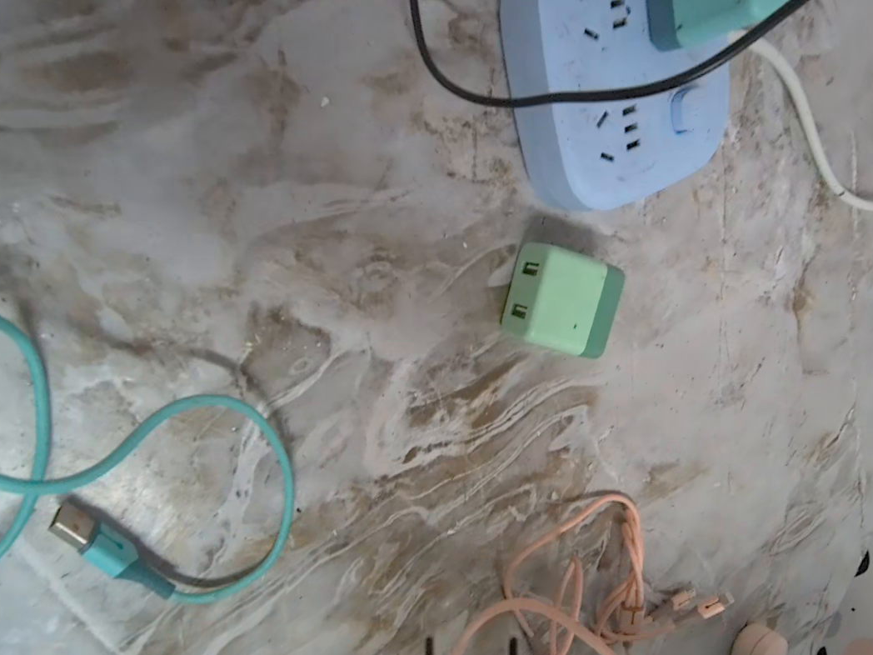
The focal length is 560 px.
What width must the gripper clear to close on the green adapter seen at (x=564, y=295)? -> It measures about 5.0 cm.
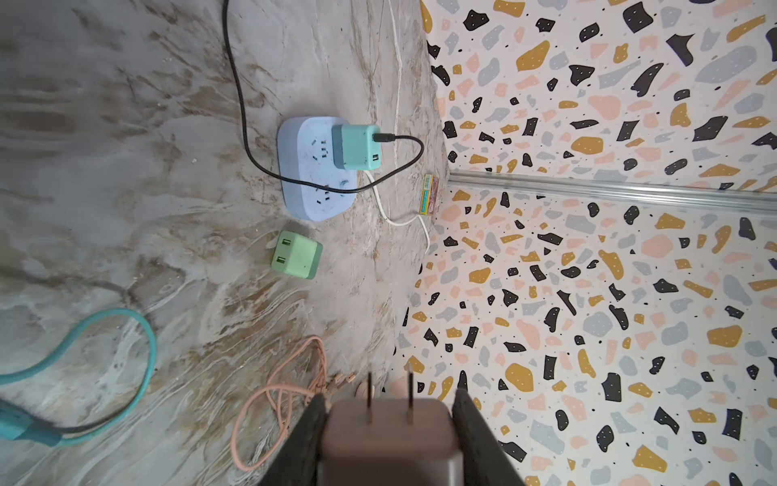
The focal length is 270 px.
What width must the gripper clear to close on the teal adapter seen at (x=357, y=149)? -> It measures about 4.9 cm.
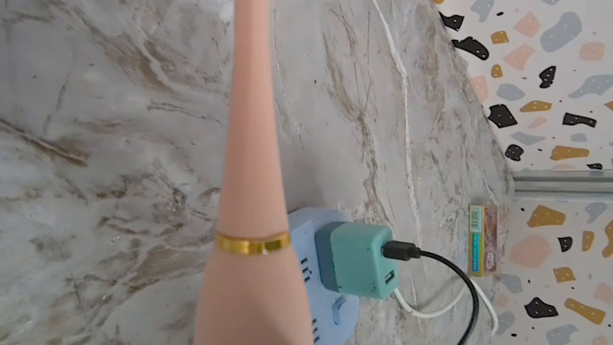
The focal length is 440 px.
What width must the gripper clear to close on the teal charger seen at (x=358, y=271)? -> It measures about 4.8 cm.
